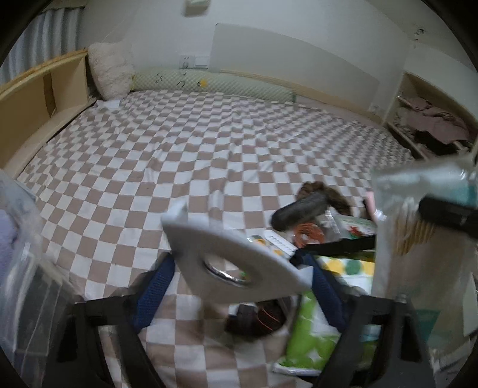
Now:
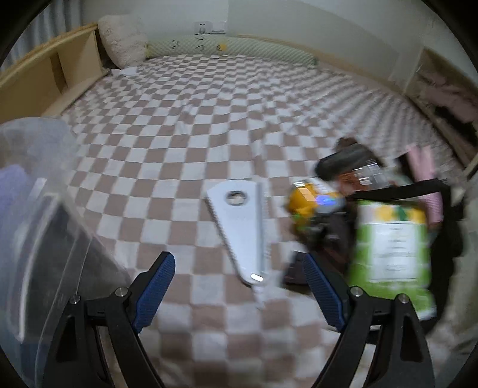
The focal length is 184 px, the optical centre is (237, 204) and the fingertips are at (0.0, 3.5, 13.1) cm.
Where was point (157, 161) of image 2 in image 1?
[125, 208]
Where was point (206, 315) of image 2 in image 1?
[158, 352]
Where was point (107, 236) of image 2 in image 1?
[79, 275]
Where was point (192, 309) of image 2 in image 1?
[147, 346]
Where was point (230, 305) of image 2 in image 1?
[179, 346]
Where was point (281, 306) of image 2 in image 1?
[226, 351]
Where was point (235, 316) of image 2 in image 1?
[183, 355]
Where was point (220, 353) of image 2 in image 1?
[171, 384]
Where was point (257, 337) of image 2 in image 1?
[203, 375]
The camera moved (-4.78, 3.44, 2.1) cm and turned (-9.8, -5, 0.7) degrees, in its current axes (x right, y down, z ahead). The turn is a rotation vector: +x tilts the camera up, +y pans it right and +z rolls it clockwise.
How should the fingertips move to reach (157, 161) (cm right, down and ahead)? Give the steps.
In image 1: (125, 208)
Lens distortion: too large to triangulate
Depth by eye: about 30.2 cm
Right of the camera: about -14.3 cm
Down from the camera: about -7.8 cm
Offset = (right, down, depth) - fingertips = (-14.3, -7.8, 30.2) - (0.0, 3.5, 13.1) = (-14.3, -11.3, 17.1) cm
Between the fingers? no
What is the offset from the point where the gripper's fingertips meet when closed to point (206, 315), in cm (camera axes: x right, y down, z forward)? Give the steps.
In image 1: (158, 352)
Lens distortion: too large to triangulate
Depth by eye: about 18.1 cm
Right of the camera: about -3.6 cm
Down from the camera: about 12.9 cm
Offset = (right, down, depth) - fingertips = (-3.6, 12.9, 18.1) - (0.0, 3.5, 13.1) = (-3.6, 9.4, 5.0) cm
Between the fingers? no
